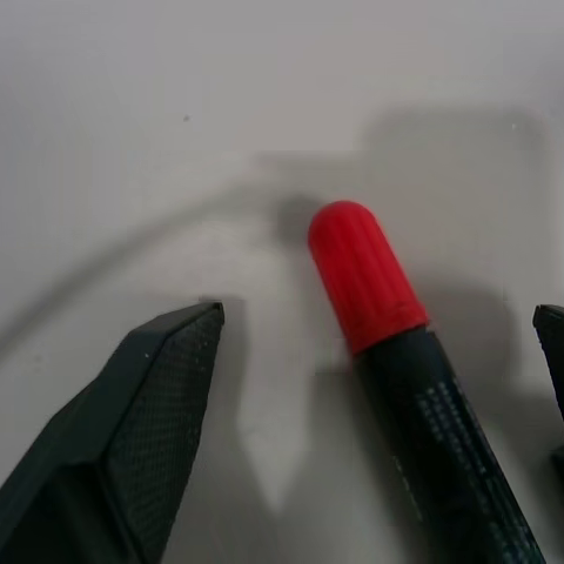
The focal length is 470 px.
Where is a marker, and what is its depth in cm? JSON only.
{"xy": [471, 516], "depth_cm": 8.1}
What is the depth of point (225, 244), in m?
0.106
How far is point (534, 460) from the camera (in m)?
0.096
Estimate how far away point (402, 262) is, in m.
0.109
